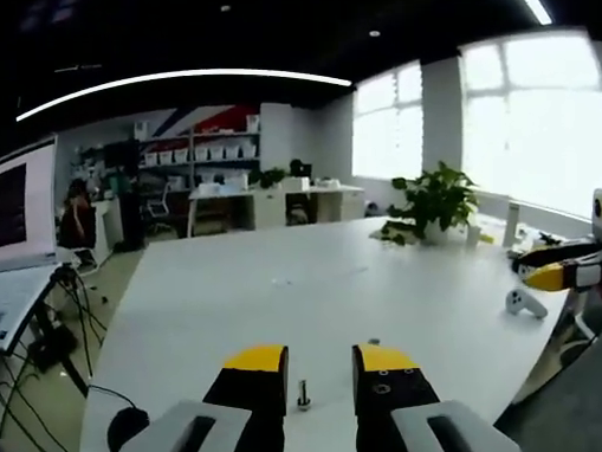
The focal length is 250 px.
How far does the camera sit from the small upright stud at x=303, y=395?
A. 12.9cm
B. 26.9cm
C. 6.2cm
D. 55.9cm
B
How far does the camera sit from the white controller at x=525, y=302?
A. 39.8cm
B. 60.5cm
A
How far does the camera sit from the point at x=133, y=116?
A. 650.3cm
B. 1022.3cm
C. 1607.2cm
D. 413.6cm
D
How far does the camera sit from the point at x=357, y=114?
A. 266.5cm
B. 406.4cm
B
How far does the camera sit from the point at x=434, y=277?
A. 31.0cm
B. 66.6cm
B
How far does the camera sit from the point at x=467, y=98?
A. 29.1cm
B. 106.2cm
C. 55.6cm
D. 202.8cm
D
